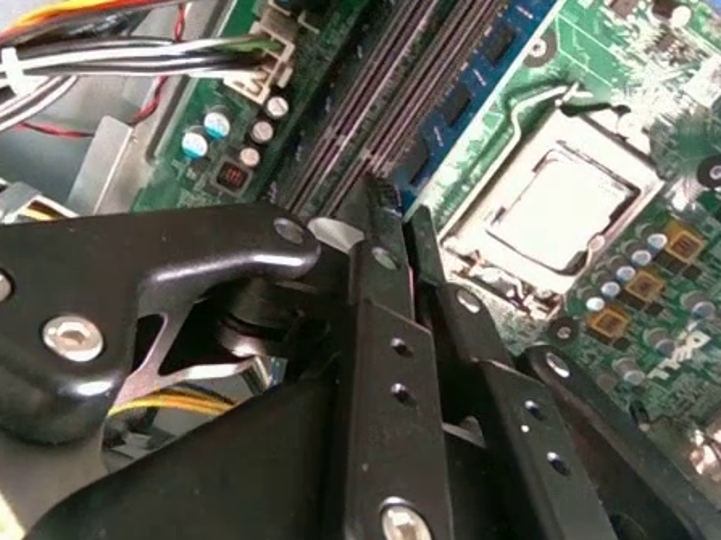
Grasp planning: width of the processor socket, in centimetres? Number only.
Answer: 5.6
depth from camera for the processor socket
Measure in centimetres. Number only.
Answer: 20.6
